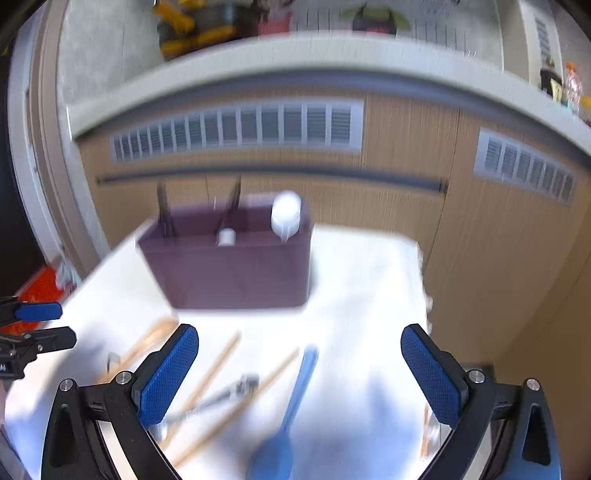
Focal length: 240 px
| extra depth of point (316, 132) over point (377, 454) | 22 cm |
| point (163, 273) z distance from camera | 24 cm |
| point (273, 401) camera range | 18 cm |
